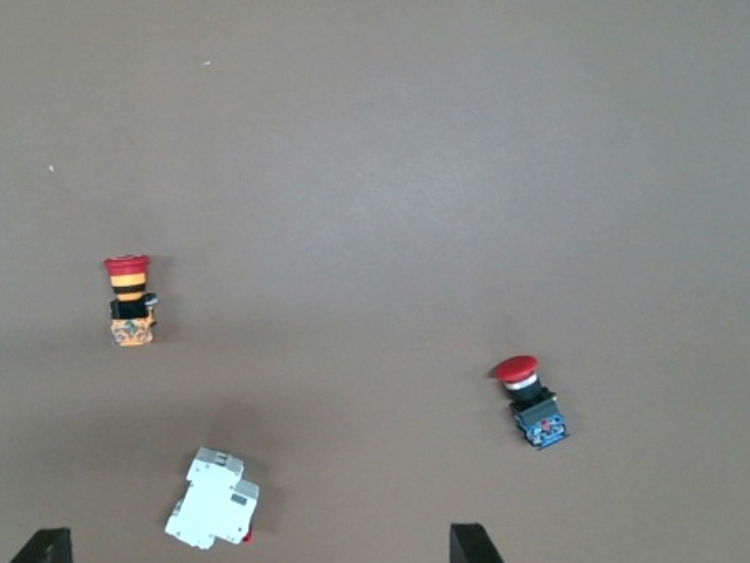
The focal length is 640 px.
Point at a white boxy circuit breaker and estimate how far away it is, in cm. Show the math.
Location: (212, 500)
Edge pixels: (199, 548), (236, 459)
Size in the image = √((236 - 199)² + (548 - 459)²) = 96 px
True size ≈ 8.4 cm
Depth = focal length · true size / size in the image = 640 · 8.4 / 96 = 56.0 cm
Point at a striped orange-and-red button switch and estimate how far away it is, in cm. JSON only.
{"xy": [131, 292], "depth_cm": 55.4}
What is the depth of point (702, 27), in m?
0.556
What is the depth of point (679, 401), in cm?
58.9
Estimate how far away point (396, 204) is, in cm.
57.3
